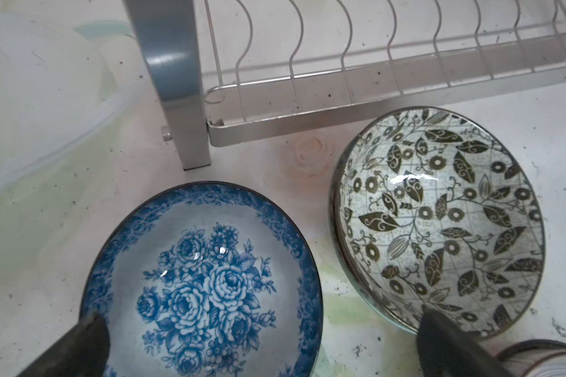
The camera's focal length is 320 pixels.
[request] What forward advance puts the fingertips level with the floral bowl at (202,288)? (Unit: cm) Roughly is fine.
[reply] 8 cm
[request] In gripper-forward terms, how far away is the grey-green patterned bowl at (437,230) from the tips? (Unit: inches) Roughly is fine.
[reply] 4 in
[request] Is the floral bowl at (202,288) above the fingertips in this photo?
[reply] yes
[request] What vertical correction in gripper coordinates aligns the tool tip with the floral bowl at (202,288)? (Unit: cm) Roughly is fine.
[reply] down 8 cm
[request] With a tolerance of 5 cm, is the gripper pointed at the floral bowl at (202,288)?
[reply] no
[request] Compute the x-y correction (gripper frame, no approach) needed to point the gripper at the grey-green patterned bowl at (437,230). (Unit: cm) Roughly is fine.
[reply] right 12 cm and down 6 cm
